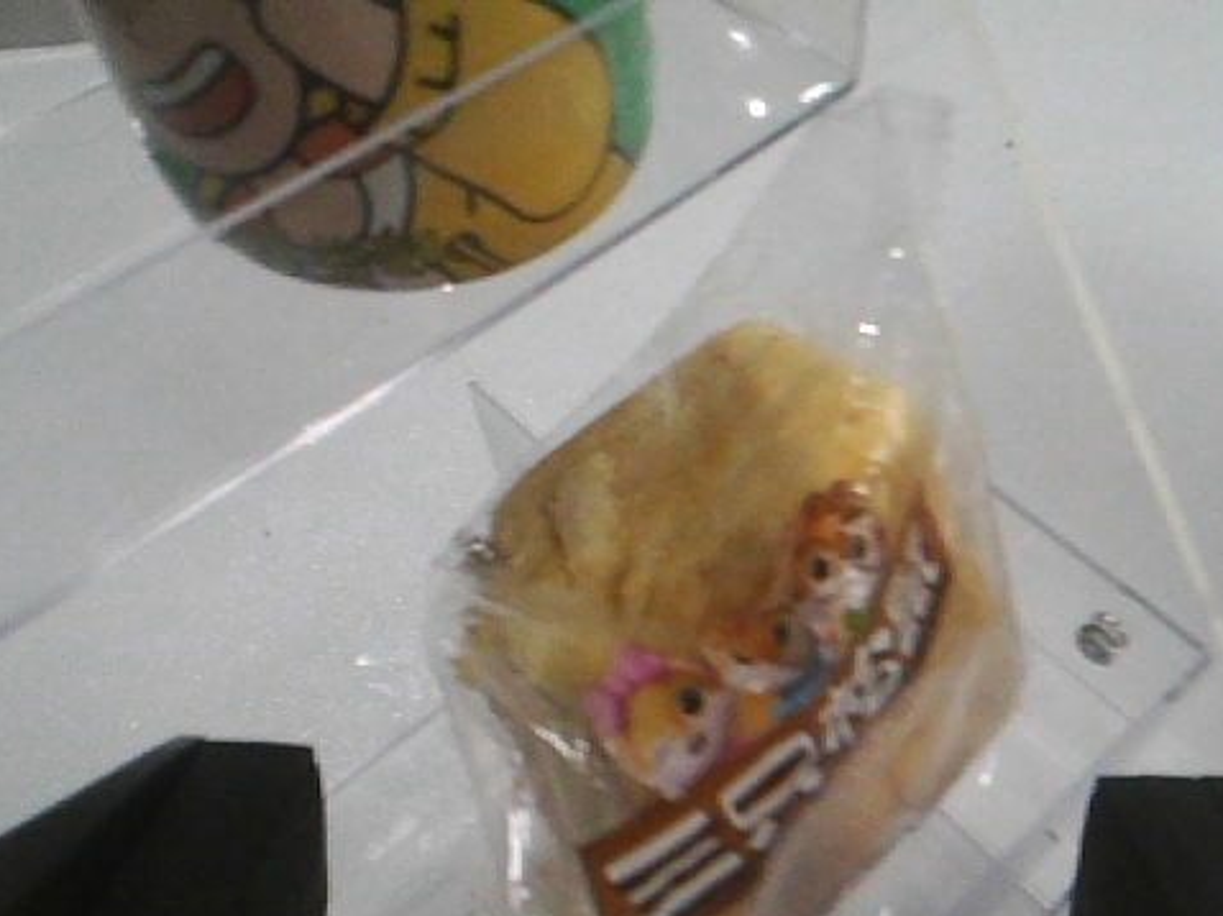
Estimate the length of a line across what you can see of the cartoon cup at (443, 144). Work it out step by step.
Real span ≈ 5.5 cm
Opposite edges: (149, 144), (643, 144)
Span in pixels = 643 - 149 = 494 px
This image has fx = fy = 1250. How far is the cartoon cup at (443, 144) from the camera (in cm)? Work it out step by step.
Depth = focal length * real span / span in pixels = 1250 * 5.5 / 494 = 13.9 cm
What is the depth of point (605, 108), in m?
0.14
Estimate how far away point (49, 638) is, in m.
0.35
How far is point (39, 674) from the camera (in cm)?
34.0
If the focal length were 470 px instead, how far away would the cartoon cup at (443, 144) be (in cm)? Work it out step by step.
Depth = focal length * real span / span in pixels = 470 * 5.5 / 494 = 5.2 cm
